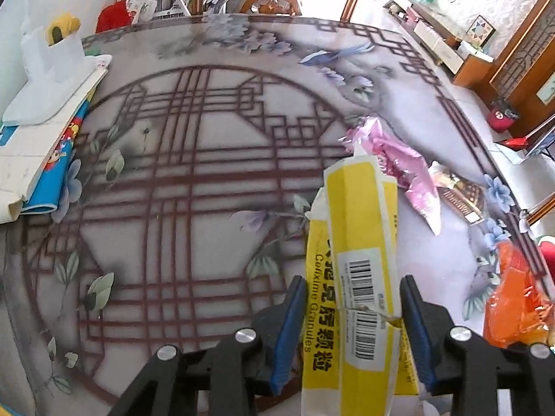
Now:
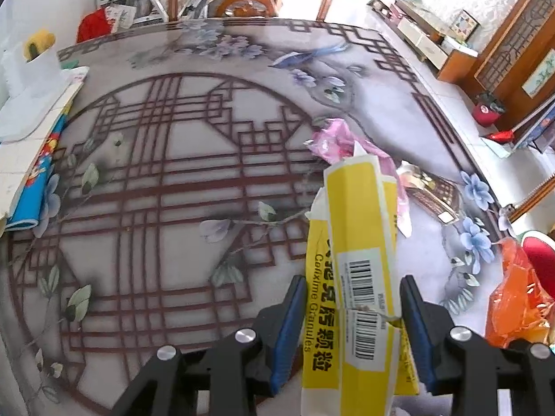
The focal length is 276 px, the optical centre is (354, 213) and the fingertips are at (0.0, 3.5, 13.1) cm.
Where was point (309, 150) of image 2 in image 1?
[343, 146]
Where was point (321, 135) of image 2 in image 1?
[355, 133]
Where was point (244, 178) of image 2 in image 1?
[279, 171]
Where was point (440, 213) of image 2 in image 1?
[467, 213]
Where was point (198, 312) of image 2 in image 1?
[230, 303]
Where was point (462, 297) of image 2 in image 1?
[486, 295]
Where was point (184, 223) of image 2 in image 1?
[217, 213]
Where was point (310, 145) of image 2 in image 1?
[345, 141]
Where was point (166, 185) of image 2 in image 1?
[198, 175]
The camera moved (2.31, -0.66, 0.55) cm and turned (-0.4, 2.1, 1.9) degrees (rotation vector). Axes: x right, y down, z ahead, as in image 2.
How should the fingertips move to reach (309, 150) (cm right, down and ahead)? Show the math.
Match in image 1: (343, 146)
Lens distortion: small
Without the rotation = (343, 146) rotated by (0.4, -2.1, -1.9) degrees = (331, 144)
Shift in x = 331 - 309 = 22 px
Pixels from centre = 331 - 354 = -23 px
Depth = (focal length * move right - pixels from centre * move ahead) / shift = (276 * 2.31 - (-23) * 0.55) / 22 = (637.56 - (-12.65)) / 22 = 650.21 / 22 = 29.6 cm
Right of the camera: about -5.0 cm
Down from the camera: about -7.0 cm
From the fingertips = (right, down, depth) - fingertips = (-5.0, -7.0, 29.6) - (0.0, 3.5, 13.1) = (-5.0, -10.5, 16.5) cm
Between the fingers? no
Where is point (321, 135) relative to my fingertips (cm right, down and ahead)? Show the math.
Match in image 1: (355, 133)
Lens distortion: too large to triangulate
Depth by eye: about 28.1 cm
Right of the camera: about -3.5 cm
Down from the camera: about -8.2 cm
From the fingertips = (right, down, depth) - fingertips = (-3.5, -8.2, 28.1) - (0.0, 3.5, 13.1) = (-3.5, -11.7, 15.0) cm
Between the fingers? no
